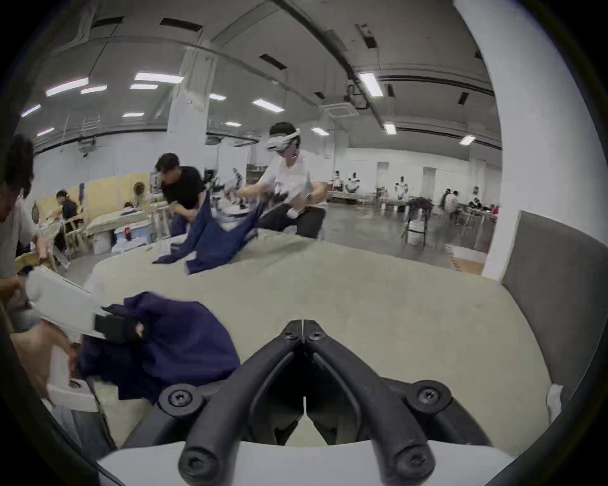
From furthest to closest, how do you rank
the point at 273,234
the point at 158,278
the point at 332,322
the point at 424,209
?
the point at 424,209 → the point at 273,234 → the point at 158,278 → the point at 332,322

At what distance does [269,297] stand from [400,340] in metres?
0.378

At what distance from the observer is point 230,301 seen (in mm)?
483

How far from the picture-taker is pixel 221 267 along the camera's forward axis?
2.235ft

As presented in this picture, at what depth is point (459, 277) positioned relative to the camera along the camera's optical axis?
0.616 m

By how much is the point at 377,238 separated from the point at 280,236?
2.297 m

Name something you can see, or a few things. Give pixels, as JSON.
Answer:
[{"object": "grey panel", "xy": [553, 279]}]

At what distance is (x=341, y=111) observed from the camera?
473.1cm

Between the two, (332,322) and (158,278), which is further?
(158,278)

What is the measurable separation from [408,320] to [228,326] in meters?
0.472

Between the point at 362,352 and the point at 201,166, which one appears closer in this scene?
the point at 362,352

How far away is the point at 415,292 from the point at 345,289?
257mm

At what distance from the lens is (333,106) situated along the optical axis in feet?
14.468

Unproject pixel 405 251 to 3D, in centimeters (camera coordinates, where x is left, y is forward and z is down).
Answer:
(-148.4, 237.3, 11.0)

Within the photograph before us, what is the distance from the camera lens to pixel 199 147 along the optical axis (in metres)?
3.603

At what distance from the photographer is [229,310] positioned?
445 mm

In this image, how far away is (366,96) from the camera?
389.8cm

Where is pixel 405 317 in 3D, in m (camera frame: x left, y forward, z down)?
(-0.282, 0.426, 0.206)
